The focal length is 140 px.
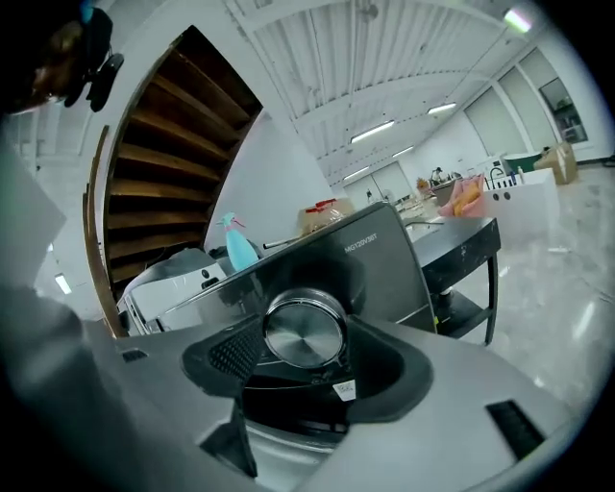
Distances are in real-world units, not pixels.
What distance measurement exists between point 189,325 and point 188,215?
1.89m

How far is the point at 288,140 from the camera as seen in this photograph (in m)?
1.60

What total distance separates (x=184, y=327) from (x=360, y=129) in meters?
4.58

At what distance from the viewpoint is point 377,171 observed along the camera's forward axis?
5.26 m

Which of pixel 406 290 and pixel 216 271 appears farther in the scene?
pixel 216 271

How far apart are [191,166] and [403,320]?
1870 mm

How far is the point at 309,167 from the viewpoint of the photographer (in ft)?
6.32

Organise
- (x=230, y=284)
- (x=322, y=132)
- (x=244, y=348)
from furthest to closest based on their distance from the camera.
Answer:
(x=322, y=132) > (x=230, y=284) > (x=244, y=348)

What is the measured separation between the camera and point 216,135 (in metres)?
1.23

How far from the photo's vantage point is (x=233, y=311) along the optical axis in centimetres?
11.0

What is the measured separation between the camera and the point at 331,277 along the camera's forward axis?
0.357 ft

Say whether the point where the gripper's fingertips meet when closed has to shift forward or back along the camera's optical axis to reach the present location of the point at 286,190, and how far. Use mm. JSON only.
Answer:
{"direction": "forward", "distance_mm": 1551}

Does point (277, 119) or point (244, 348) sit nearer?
point (244, 348)

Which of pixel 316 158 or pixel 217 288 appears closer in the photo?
pixel 217 288

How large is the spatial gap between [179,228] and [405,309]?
2.14 meters

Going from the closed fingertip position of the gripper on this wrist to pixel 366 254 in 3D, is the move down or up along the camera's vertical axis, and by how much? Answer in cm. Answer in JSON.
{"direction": "up", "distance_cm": 4.5}

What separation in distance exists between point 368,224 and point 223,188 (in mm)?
2028

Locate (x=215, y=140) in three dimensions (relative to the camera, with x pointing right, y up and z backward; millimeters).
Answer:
(-1051, 1180, -1284)

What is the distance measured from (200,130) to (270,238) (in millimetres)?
1439

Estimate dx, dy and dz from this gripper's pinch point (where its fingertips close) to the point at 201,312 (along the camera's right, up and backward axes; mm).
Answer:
(-98, -17, -10)

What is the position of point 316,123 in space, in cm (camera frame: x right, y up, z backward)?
(17.2, 213.9, -213.3)

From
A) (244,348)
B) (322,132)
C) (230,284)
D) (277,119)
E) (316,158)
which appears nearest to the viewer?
(244,348)

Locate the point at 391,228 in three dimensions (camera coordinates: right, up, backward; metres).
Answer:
(0.064, 0.011, -0.100)

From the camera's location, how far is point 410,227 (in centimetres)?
107.5

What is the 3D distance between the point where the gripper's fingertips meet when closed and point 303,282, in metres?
0.02

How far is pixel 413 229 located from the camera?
1004mm

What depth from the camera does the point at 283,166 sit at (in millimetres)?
1623
